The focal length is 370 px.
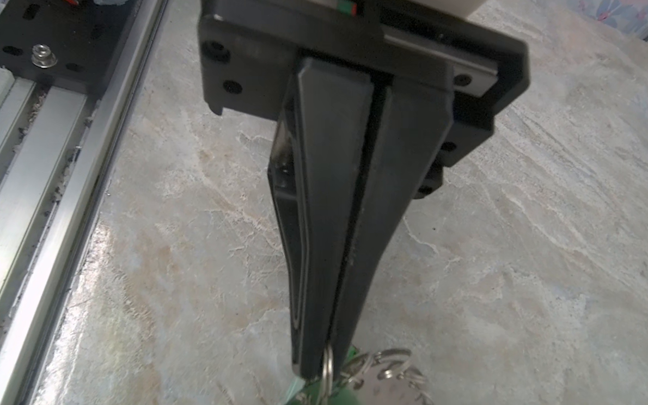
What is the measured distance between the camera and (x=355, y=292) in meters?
0.098

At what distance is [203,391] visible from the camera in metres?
0.187

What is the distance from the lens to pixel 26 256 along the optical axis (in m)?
0.197

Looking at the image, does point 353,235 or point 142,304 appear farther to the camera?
point 142,304

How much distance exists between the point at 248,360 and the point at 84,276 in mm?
99

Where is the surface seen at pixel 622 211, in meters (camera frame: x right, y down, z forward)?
(0.304, 0.010, 0.378)

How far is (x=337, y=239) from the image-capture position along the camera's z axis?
0.317 ft

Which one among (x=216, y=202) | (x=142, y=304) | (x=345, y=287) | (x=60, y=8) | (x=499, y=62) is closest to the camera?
(x=345, y=287)

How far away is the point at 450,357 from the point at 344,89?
0.678 feet

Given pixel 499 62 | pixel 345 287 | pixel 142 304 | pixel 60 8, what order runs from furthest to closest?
pixel 60 8
pixel 142 304
pixel 499 62
pixel 345 287

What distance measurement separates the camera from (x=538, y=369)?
25.9cm

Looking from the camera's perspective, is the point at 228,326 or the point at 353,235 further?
the point at 228,326

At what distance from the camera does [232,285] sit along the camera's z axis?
218mm

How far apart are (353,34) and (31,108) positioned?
0.788 feet

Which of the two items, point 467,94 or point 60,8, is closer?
point 467,94

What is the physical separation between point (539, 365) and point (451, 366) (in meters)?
0.076

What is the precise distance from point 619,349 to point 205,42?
0.365 meters

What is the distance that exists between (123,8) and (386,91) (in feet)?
0.873

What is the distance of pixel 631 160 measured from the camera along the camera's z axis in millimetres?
430

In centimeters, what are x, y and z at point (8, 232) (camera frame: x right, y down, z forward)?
(-17.0, 1.6, 19.6)

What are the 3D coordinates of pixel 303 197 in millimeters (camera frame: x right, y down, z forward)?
(-6, -1, 97)

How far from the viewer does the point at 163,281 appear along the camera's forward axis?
0.679ft

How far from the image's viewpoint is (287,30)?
0.096m
